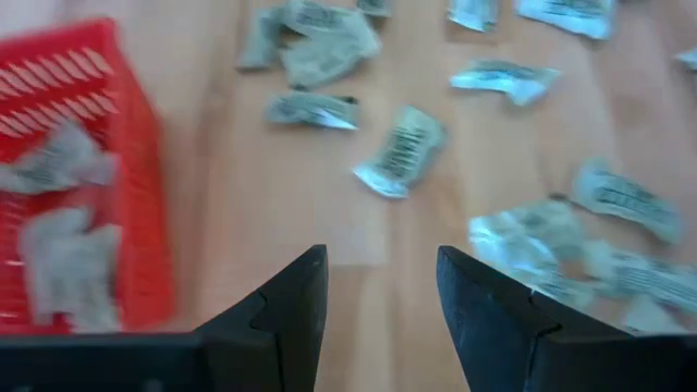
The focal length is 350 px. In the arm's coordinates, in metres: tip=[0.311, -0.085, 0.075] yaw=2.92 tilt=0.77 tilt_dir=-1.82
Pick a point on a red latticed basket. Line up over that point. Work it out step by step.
Red latticed basket: pixel (66, 75)
Spot straight below the gripper: (369, 296)
Gap right in the image: about -0.157 m
Gap up in the image: about 0.104 m
Image right, in the arm's axes = (cos(yaw), sin(yaw)) = (cos(2.92), sin(2.92)) = (-0.976, 0.220)
Image up, in the arm's axes = (-sin(yaw), cos(yaw)) = (-0.220, -0.976)
Move = gap right * image right + gap up * image up = -0.157 * (-0.976, 0.220) + 0.104 * (-0.220, -0.976) = (0.130, -0.136) m
Target = tip + move = (0.311, -0.085) + (0.130, -0.136) = (0.441, -0.221) m
Distance to move = sqrt(0.130^2 + (-0.136)^2) = 0.188 m
Lined up already (within 0.02 m)? 0.188 >= 0.02, so no
